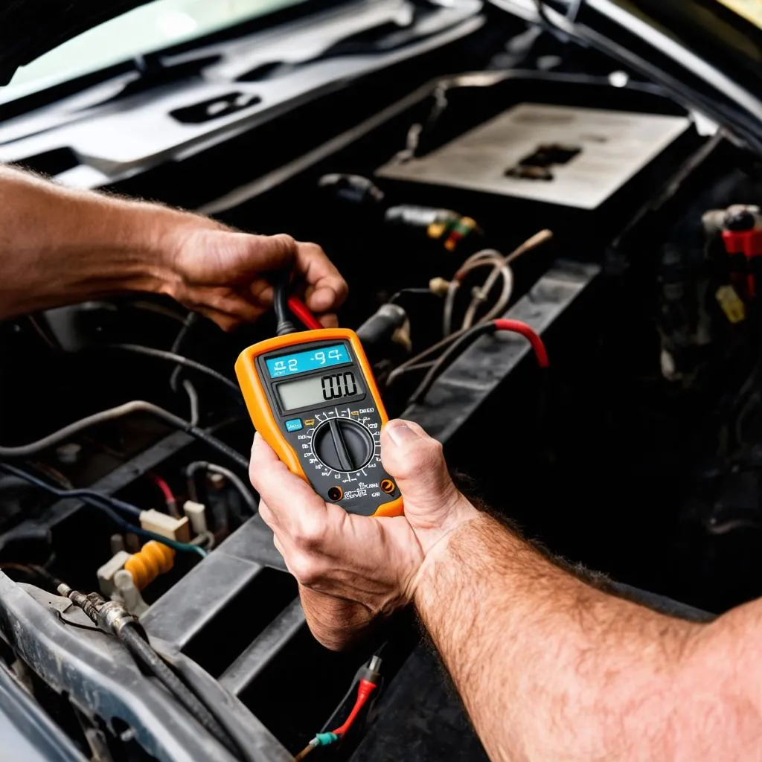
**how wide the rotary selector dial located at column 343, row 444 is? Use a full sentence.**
The rotary selector dial located at column 343, row 444 is roughly 3.8cm across.

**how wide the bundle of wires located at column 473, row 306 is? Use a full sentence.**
The bundle of wires located at column 473, row 306 is roughly 7.0cm across.

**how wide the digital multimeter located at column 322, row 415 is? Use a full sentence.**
The digital multimeter located at column 322, row 415 is roughly 7.4cm across.

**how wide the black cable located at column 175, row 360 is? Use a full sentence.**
The black cable located at column 175, row 360 is roughly 0.7cm across.

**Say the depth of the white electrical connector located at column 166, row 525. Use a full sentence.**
From the viewpoint of this photo, the white electrical connector located at column 166, row 525 is 81.9cm away.

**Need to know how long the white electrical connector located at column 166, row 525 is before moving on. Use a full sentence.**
The physical length of the white electrical connector located at column 166, row 525 comes to roughly 3.6cm.

